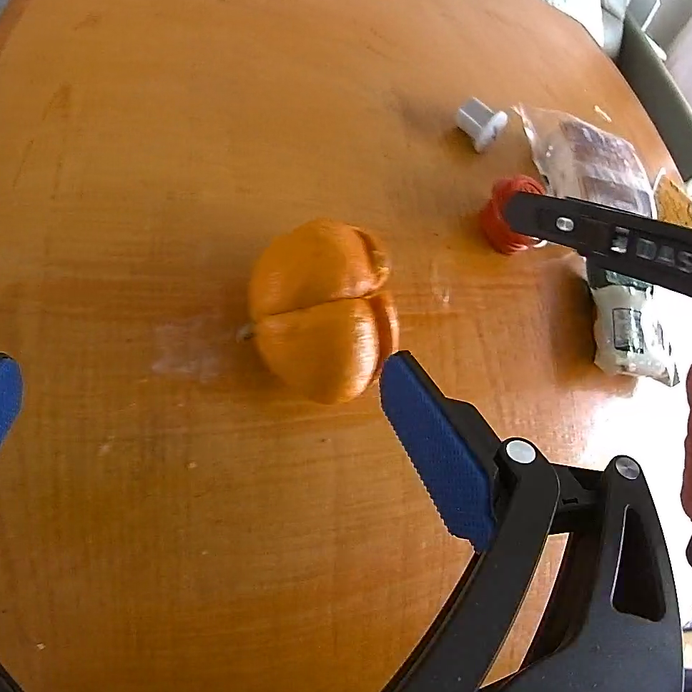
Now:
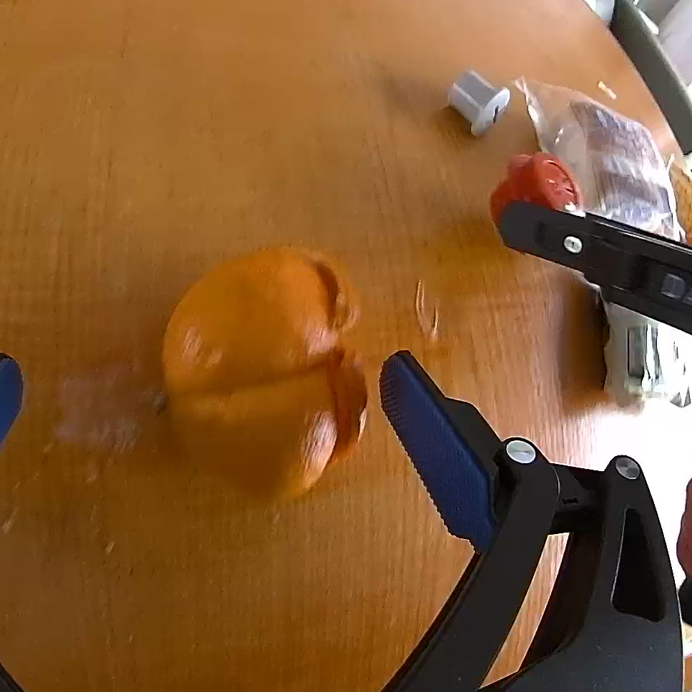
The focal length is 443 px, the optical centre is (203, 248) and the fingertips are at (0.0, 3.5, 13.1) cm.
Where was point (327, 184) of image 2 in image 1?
[358, 185]
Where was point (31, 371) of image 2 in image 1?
[130, 320]
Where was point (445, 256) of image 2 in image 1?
[453, 244]
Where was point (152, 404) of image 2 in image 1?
[234, 339]
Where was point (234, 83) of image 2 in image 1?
[283, 105]
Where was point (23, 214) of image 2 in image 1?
[120, 199]
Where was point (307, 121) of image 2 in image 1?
[341, 136]
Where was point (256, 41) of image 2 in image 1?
[299, 71]
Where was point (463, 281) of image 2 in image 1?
[469, 264]
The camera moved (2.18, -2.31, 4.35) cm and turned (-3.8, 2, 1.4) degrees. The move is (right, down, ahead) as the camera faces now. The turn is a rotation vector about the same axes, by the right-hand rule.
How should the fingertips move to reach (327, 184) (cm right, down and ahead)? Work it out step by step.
In image 1: (358, 185)
Lens distortion: small
Without the rotation = (358, 185) rotated by (3.8, -2, -1.4) degrees = (341, 152)
Parallax in y = 152 − 184 = -32 px
Pixels from centre = 152 − 248 = -96 px
Depth = (focal length × move down − pixels from centre × move ahead) / parallax = (443 × (-2.31) − (-96) × 4.35) / (-32) = (-1023.33 − (-417.6)) / (-32) = -605.73 / (-32) = 18.9 cm
Right of the camera ≈ 5.4 cm
Down from the camera ≈ -2.8 cm
Offset = (right, down, depth) − fingertips = (5.4, -2.8, 18.9) − (0.0, 3.5, 13.1) = (5.4, -6.3, 5.8) cm
Between the fingers? no
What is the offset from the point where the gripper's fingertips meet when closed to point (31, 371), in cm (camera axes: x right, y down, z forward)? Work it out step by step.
In image 1: (130, 320)
Lens distortion: too large to triangulate
Depth by eye ≈ 13.6 cm
Right of the camera ≈ -5.8 cm
Down from the camera ≈ 4.1 cm
Offset = (right, down, depth) − fingertips = (-5.8, 4.1, 13.6) − (0.0, 3.5, 13.1) = (-5.8, 0.6, 0.5) cm
Between the fingers? no
